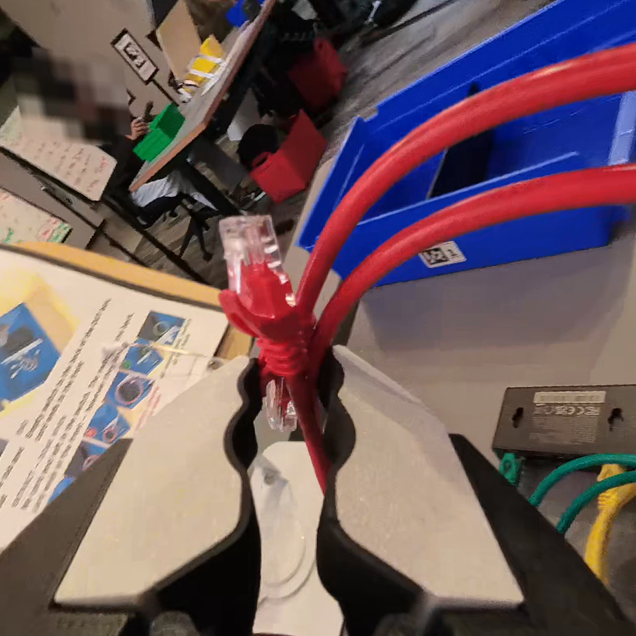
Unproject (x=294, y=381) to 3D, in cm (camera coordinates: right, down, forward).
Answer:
(-0.6, 1.8, 11.5)

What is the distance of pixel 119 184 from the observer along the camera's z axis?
2992 mm

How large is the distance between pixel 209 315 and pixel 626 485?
28.9 cm

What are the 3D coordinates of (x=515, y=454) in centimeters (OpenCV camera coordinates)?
(13.2, 9.5, 28.8)

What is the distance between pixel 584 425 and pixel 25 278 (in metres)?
0.423

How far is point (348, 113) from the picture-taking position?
307.5 cm

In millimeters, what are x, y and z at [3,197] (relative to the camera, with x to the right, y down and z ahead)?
(-943, -344, 1312)

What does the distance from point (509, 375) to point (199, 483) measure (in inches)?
13.15

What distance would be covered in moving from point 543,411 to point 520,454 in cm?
3.3

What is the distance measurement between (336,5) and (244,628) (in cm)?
448.1

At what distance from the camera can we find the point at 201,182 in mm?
2510

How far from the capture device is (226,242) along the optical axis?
101 millimetres

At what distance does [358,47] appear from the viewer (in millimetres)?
3698

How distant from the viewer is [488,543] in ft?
0.218

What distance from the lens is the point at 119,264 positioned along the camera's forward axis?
0.367 metres

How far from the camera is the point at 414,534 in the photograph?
0.221 ft

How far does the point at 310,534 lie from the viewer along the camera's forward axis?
36.5 cm
